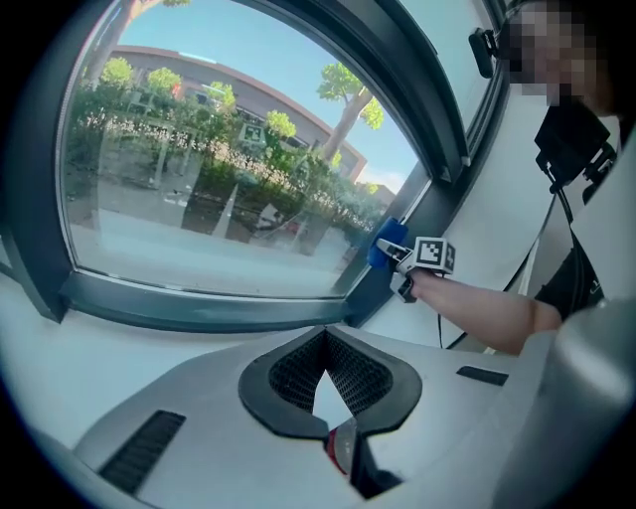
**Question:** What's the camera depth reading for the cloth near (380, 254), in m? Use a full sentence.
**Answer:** In this image, the depth of the cloth near (380, 254) is roughly 0.400 meters.

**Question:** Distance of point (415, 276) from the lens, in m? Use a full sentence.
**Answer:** Point (415, 276) sits 0.292 meters from the camera.

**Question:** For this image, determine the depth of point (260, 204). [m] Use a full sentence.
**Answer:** Along the camera's viewing axis, point (260, 204) is 0.305 meters out.

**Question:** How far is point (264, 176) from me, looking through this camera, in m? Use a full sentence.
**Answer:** The distance from the camera to point (264, 176) comes out to 0.275 meters.

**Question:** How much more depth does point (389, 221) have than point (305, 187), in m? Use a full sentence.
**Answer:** In this image, point (389, 221) is behind point (305, 187) by roughly 0.061 meters.

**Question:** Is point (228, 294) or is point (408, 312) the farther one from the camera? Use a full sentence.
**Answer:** Between point (408, 312) and point (228, 294), the one that lies farther from the camera is point (408, 312).

